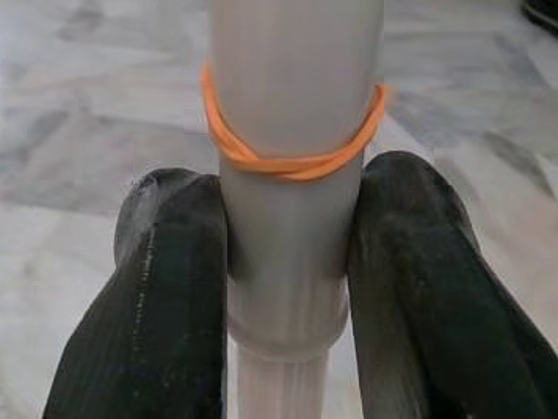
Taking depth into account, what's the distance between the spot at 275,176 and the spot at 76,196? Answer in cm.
I'd say 112.1 cm.
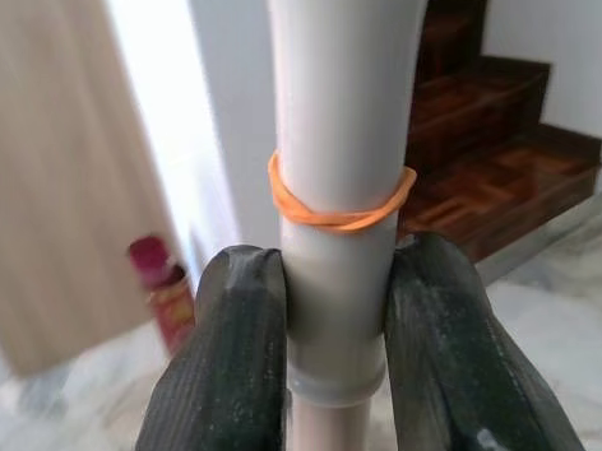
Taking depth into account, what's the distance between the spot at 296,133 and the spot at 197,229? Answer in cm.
I'd say 95.0 cm.
